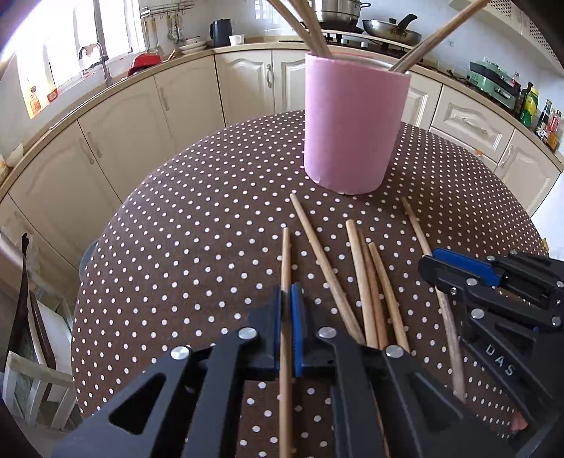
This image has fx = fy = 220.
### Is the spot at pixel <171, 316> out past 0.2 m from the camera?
No

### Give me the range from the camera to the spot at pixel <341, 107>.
14.2 cm.

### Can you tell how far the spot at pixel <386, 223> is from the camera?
18.4 cm from the camera.

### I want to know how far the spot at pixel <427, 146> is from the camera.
About 27.8 cm.

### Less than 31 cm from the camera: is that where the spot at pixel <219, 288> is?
Yes

